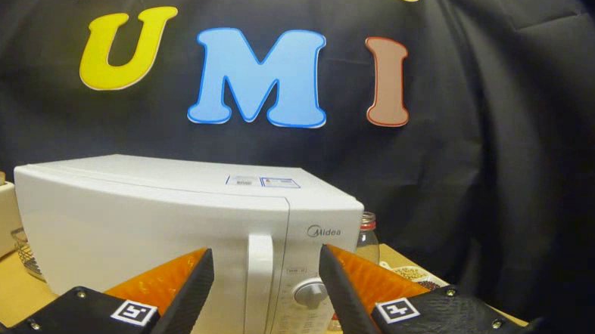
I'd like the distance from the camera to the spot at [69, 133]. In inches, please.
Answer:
The spot at [69, 133] sits about 18 inches away.
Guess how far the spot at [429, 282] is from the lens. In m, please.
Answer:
Roughly 0.37 meters.
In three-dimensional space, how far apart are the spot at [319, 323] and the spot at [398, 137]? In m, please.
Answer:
About 0.57 meters, straight-line.
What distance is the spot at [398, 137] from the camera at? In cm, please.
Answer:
Somewhere near 64 centimeters.
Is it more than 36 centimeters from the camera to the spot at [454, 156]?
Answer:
yes
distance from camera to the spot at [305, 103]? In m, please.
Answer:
The spot at [305, 103] sits about 0.57 meters away.
